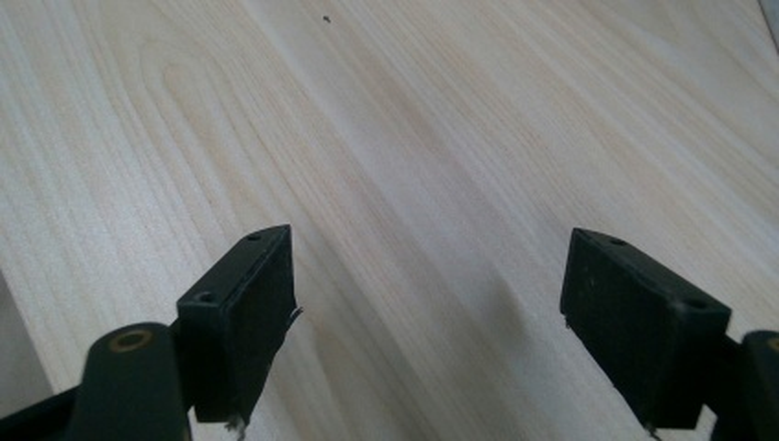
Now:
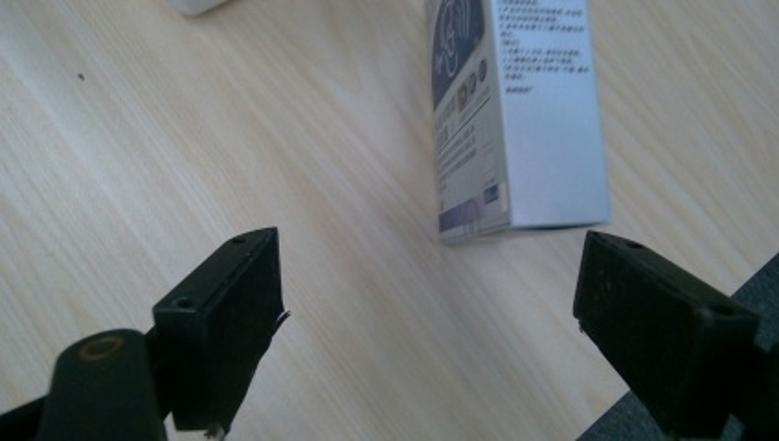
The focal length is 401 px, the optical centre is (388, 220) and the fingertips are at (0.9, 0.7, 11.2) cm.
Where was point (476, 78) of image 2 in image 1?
out of view
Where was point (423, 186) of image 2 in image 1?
out of view
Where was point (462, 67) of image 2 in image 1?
out of view
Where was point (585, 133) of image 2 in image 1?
out of view
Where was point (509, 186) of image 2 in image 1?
out of view
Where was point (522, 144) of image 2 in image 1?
out of view
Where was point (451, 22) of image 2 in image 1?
out of view
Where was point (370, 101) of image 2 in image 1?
[693, 52]
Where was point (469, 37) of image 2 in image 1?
out of view
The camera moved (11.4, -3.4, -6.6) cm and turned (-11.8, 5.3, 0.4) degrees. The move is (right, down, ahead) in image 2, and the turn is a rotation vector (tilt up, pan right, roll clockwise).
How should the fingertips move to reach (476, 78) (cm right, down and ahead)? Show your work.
Same point in image 1: out of view, so can't triangulate
Depth ~ 14.6 cm
Right of the camera = (x - centre x) * depth / focal length = (476 - 388) * 14.6 / 401 = 3.2 cm
Down from the camera = (y - centre y) * depth / focal length = (78 - 220) * 14.6 / 401 = -5.2 cm
Offset = (right, down, depth) - fingertips = (3.2, -5.2, 14.6) - (0.9, 0.7, 11.2) = (2.3, -5.9, 3.4) cm
Between the fingers? no
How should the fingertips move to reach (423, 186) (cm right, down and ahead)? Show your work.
Same point in image 1: out of view, so can't triangulate
Depth ~ 21.3 cm
Right of the camera = (x - centre x) * depth / focal length = (423 - 388) * 21.3 / 401 = 1.9 cm
Down from the camera = (y - centre y) * depth / focal length = (186 - 220) * 21.3 / 401 = -1.8 cm
Offset = (right, down, depth) - fingertips = (1.9, -1.8, 21.3) - (0.9, 0.7, 11.2) = (1.0, -2.5, 10.1) cm
Between the fingers? no
